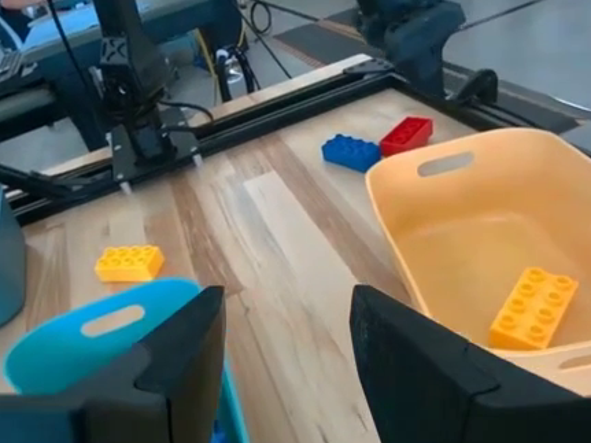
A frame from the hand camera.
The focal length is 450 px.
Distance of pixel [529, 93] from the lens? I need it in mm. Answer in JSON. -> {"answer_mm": 2475}
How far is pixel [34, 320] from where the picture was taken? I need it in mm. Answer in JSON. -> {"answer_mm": 419}
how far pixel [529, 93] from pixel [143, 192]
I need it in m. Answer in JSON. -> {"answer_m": 2.454}
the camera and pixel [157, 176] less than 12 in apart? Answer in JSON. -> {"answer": false}
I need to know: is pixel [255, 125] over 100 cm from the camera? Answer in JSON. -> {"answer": false}
